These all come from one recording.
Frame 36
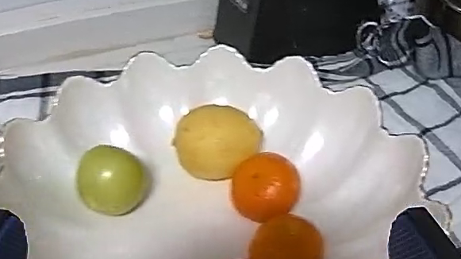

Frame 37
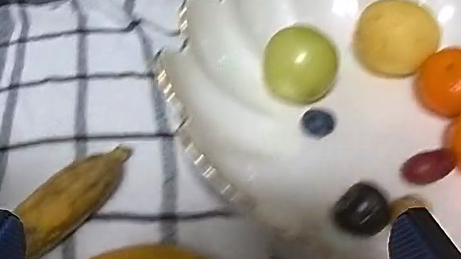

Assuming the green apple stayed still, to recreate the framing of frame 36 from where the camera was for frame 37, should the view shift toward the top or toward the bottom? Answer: toward the top
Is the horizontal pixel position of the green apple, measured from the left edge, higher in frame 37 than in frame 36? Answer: yes
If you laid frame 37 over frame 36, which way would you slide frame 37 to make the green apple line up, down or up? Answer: down
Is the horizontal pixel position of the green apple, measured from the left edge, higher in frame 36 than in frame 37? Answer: no
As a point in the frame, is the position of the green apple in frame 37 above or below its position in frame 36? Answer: above
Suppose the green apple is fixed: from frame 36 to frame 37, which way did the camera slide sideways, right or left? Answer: left
